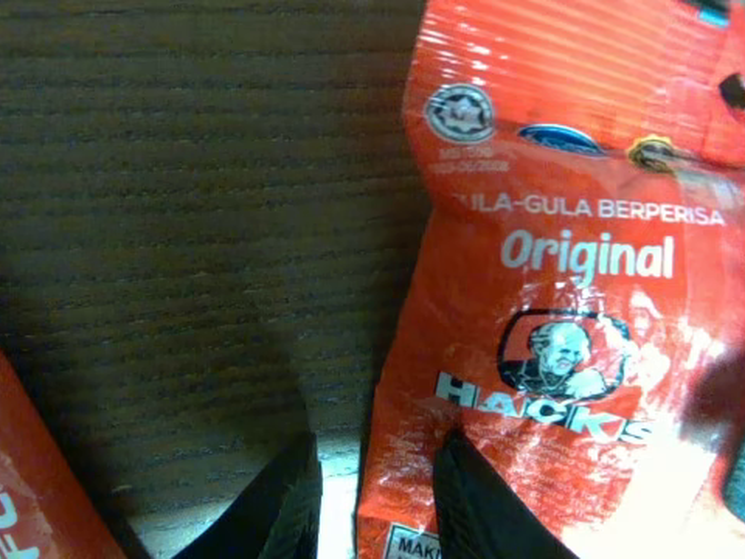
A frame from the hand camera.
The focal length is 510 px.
**Whether the packet at (x=635, y=308) is to the gripper's right.**
Yep.

**Estimate the distance from the camera to the packet at (x=635, y=308). I need it in mm.**
85

**wrist camera vertical offset from the gripper's centerline to the packet at (x=635, y=308)
I need it in mm. Use signs: + is down.**
-31

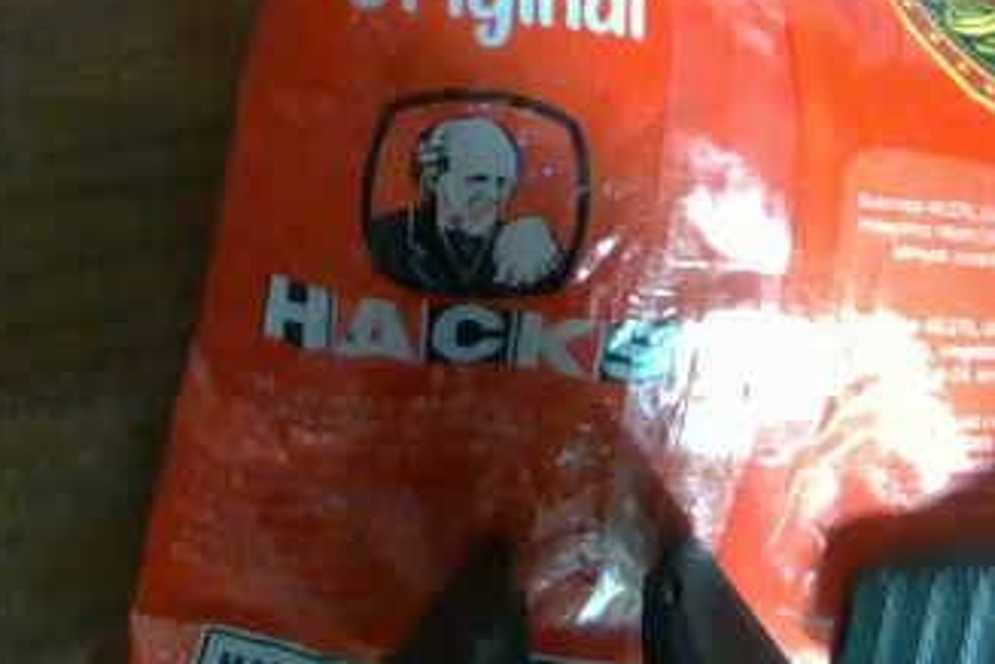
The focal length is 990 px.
**Estimate the distance from the camera to the packet. I need it in mm.**
83

**wrist camera vertical offset from the gripper's centerline to the packet
I need it in mm. Use signs: + is down.**
-35

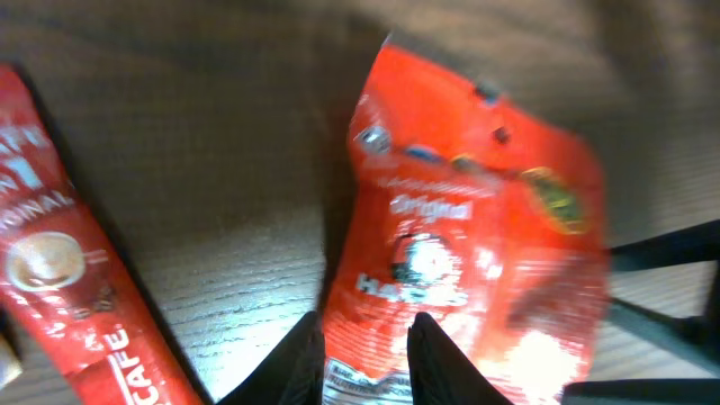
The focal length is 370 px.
**Estimate the distance from the camera to the packet at (x=476, y=251). I need it in mm.**
117

**wrist camera vertical offset from the gripper's centerline to the packet at (x=476, y=251)
I need it in mm. Use signs: + is down.**
-7

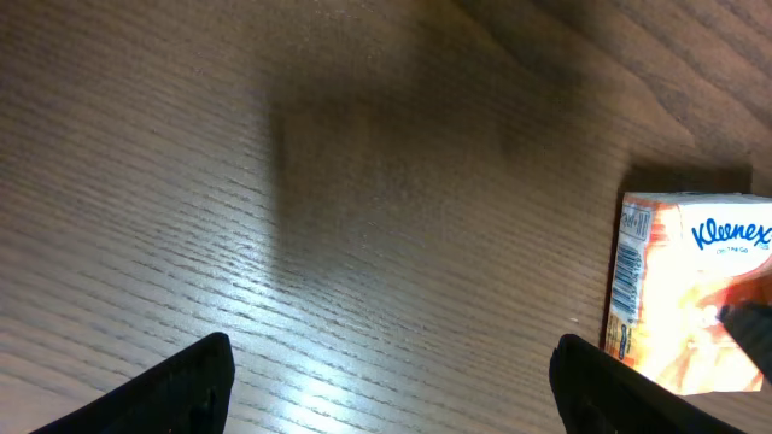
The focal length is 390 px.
**Estimate the distance from the camera to the packet. I need it in mm.**
137

